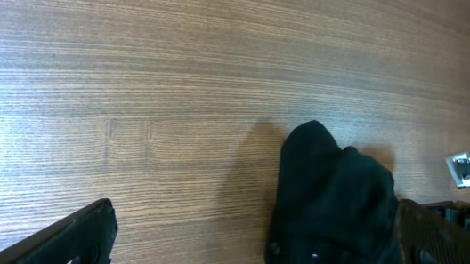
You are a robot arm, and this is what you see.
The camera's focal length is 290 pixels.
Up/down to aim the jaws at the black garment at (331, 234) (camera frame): down
